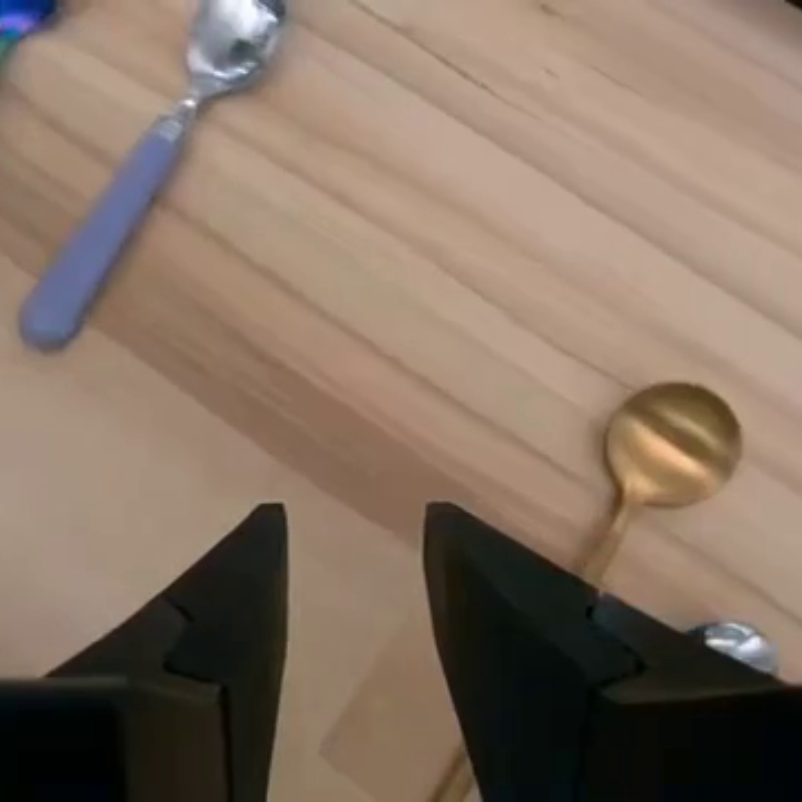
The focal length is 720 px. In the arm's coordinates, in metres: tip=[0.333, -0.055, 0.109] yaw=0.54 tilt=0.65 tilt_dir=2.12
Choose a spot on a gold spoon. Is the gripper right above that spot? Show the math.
Gold spoon: at (664, 446)
Where the gripper would land: (333, 576)
Gap right in the picture ~ 0.104 m
Gap up in the picture ~ 0.039 m
Picture right, in the arm's axes = (cos(yaw), sin(yaw)) = (cos(0.54), sin(0.54)) = (0.858, 0.514)
Picture up, in the arm's axes = (-sin(yaw), cos(yaw)) = (-0.514, 0.858)
Move = gap right * picture right + gap up * picture up = 0.104 * (0.858, 0.514) + 0.039 * (-0.514, 0.858) = (0.069, 0.087) m
Goal = tip + move = (0.333, -0.055) + (0.069, 0.087) = (0.402, 0.032) m
Distance to move = sqrt(0.069**2 + 0.087**2) = 0.111 m
Lined up (within 0.02 m)? 0.111 >= 0.02, so no
